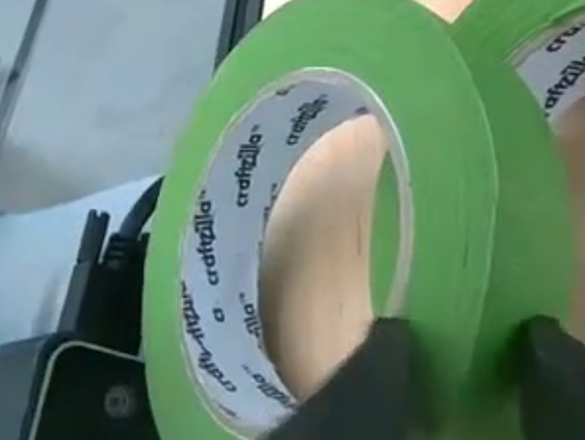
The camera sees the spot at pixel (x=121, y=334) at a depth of 185 mm.
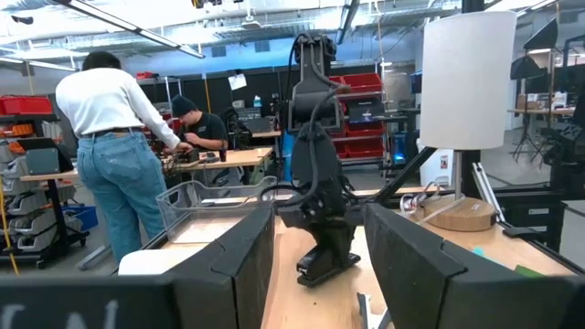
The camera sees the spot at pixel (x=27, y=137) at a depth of 2399 mm.
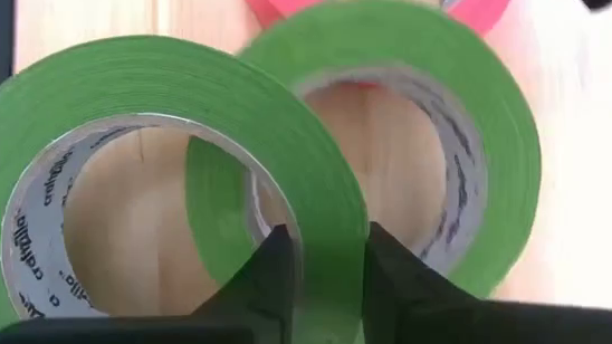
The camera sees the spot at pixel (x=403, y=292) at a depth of 66 mm.
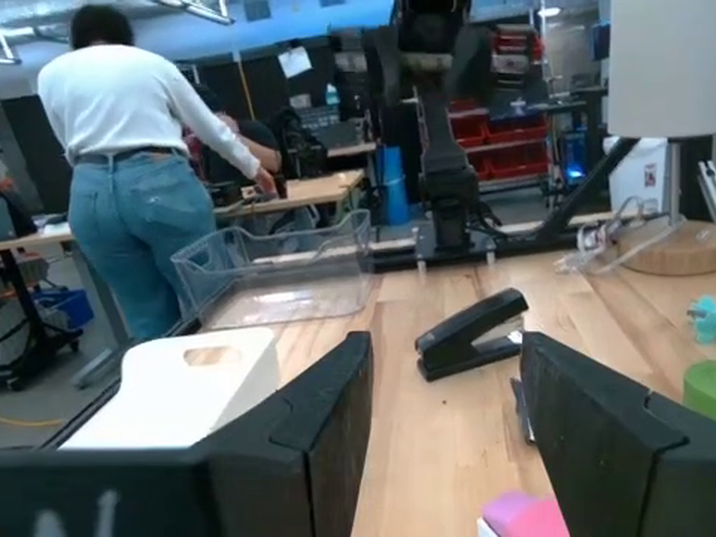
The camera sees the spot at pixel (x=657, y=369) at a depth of 396 mm.
